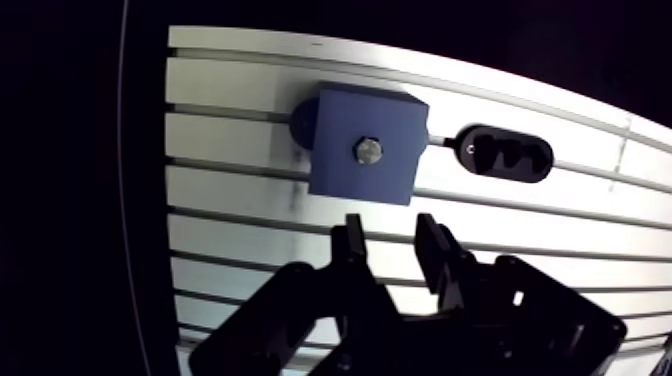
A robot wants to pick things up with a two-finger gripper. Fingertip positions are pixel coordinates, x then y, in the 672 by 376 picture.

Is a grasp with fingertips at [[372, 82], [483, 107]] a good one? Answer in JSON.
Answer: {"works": false, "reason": "finger_hits_object"}

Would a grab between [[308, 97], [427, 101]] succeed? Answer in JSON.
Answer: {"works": true}

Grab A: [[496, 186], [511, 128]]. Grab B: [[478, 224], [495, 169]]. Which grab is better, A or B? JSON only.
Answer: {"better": "A", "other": "finger_hits_object"}

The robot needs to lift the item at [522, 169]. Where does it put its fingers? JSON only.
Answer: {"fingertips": [[499, 188], [514, 127]]}

